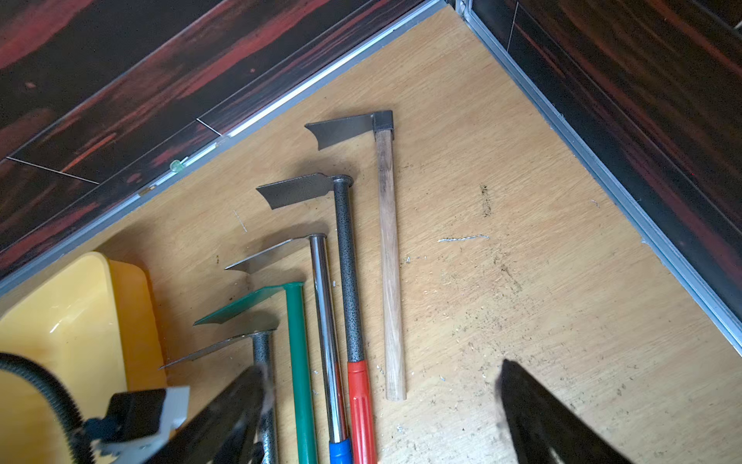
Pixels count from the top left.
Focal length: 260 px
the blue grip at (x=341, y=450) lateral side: left
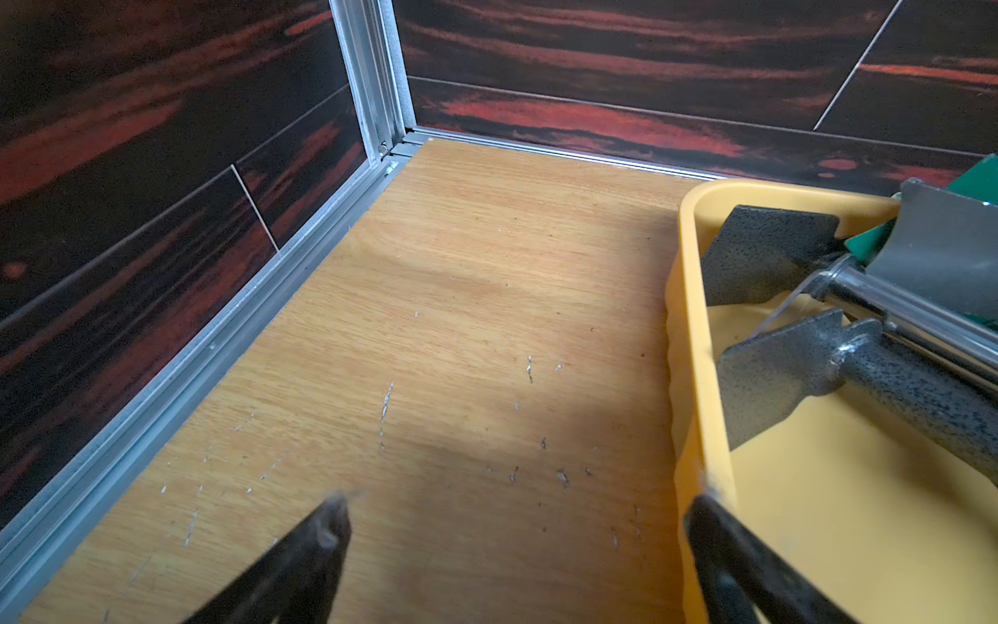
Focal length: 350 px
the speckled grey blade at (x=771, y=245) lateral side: right
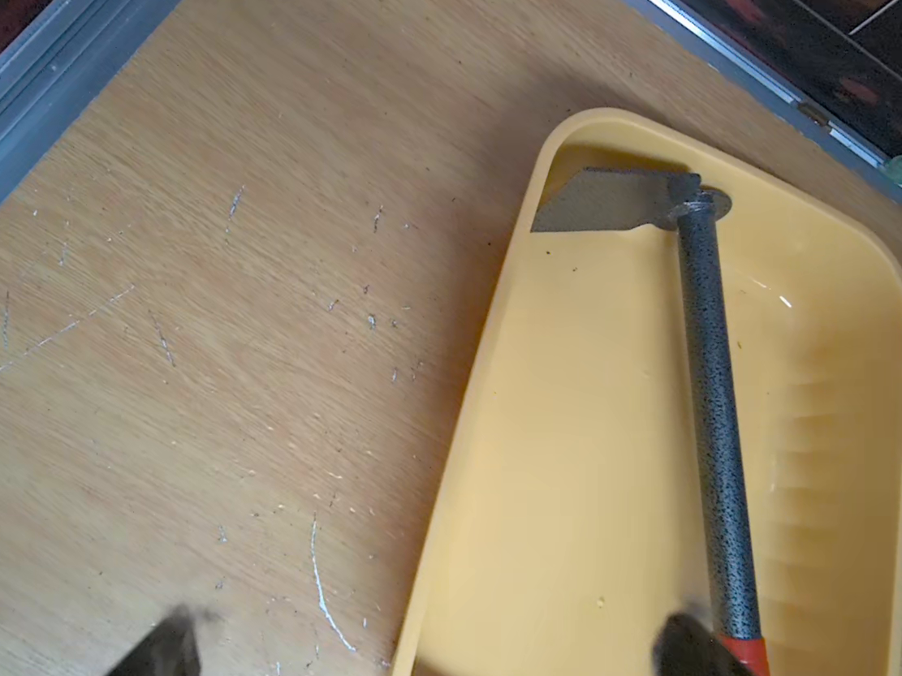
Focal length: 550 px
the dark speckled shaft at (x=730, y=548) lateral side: right
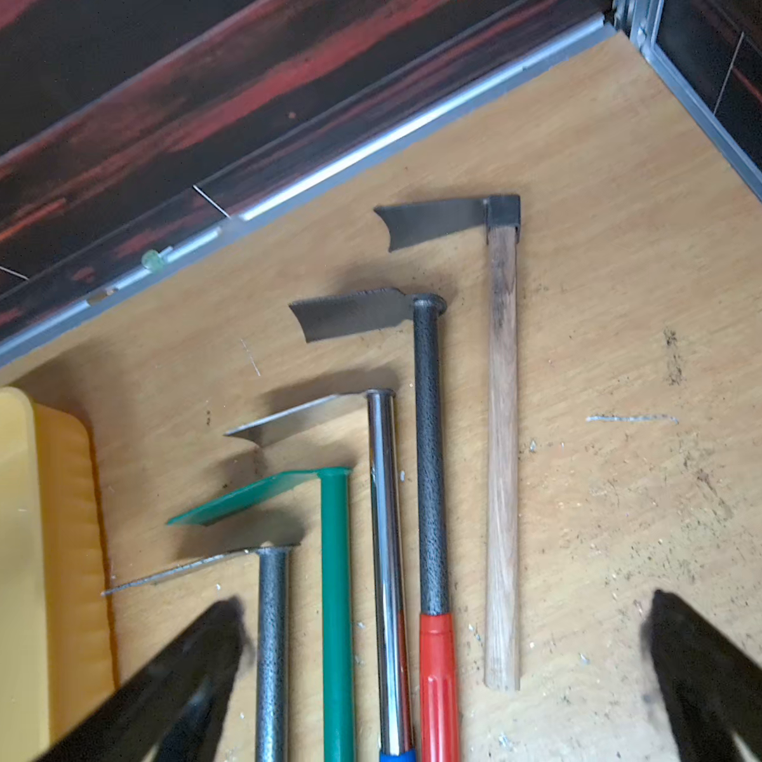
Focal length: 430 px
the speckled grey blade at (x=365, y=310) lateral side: left
